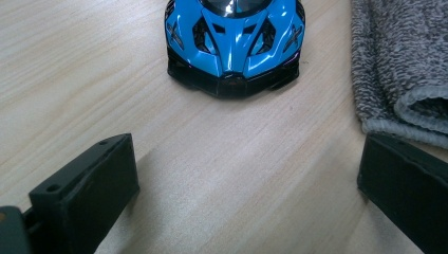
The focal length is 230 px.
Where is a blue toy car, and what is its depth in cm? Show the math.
Location: (236, 38)
Endpoints: (168, 48), (300, 48)
Size in the image = 300 - 168 = 132 px
Real size ≈ 6.4 cm
Depth = focal length · real size / size in the image = 230 · 6.4 / 132 = 11.2 cm
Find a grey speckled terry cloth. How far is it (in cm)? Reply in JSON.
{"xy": [388, 103], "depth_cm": 10.8}
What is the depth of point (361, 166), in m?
0.084
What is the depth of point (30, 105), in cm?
11.8
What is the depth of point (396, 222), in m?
0.072
